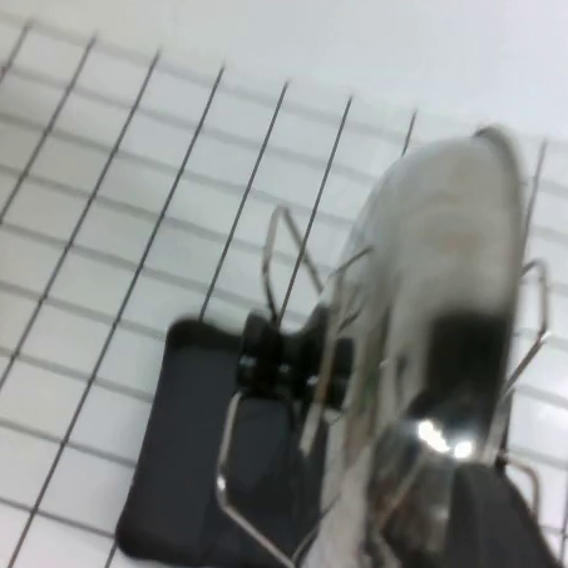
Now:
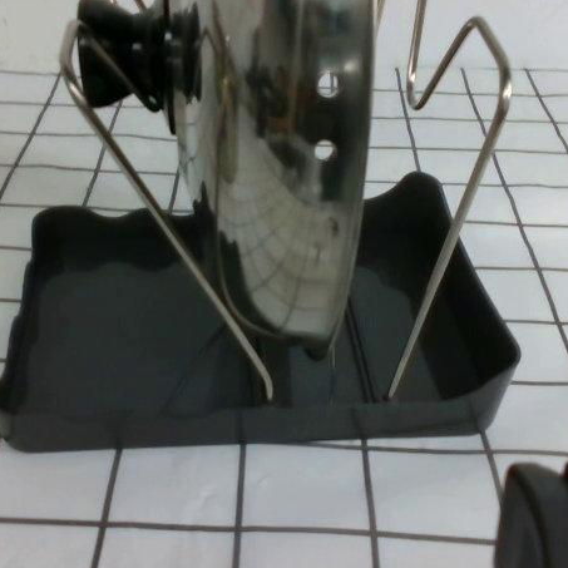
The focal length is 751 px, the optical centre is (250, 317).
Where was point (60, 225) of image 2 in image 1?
[190, 330]
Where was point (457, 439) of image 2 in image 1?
out of view
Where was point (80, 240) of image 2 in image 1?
[204, 342]
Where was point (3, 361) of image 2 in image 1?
[127, 464]
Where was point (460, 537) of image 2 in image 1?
out of view
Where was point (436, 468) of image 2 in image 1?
out of view
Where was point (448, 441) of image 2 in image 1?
out of view
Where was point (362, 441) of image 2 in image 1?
out of view
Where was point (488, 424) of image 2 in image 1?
out of view
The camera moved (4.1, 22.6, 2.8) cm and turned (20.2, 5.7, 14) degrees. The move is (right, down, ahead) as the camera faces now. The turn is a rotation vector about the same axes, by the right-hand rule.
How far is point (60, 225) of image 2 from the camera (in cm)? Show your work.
Match in image 1: (190, 330)
Lens distortion: small
Without the rotation = (190, 330) rotated by (-20.2, -5.7, -14) degrees = (146, 633)
Disparity in y = 633 - 225 = 408 px
Pixels from centre = 633 - 317 = 316 px
Depth = (focal length * move down - pixels from centre * move ahead) / disparity = (751 * 22.6 - 316 * 2.8) / 408 = (16972.6 - 884.8) / 408 = 16087.8 / 408 = 39.4 cm
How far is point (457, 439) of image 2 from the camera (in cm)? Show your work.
Match in image 1: out of view, so can't triangulate
Estimated depth ≈ 30.9 cm
